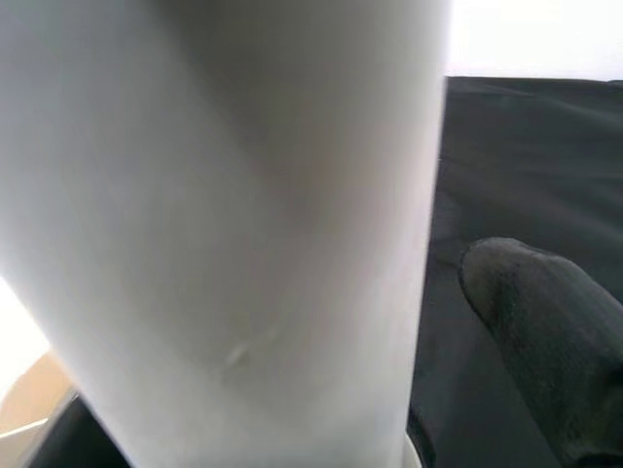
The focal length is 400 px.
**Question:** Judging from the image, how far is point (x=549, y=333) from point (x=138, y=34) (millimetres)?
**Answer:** 84

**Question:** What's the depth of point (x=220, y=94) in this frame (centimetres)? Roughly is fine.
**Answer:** 6

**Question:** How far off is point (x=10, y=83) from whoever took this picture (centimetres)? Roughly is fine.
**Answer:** 6

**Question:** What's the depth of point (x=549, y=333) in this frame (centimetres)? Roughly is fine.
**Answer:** 7

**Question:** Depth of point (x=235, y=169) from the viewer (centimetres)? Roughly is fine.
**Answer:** 6

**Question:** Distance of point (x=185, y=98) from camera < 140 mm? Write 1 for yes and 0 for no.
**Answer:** 1

